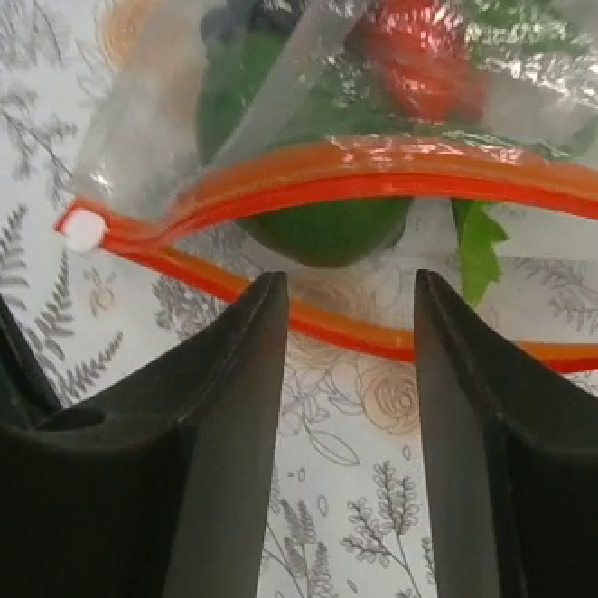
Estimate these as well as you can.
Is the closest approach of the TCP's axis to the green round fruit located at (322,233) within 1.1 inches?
Nope
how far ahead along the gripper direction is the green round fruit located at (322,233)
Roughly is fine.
~2 inches
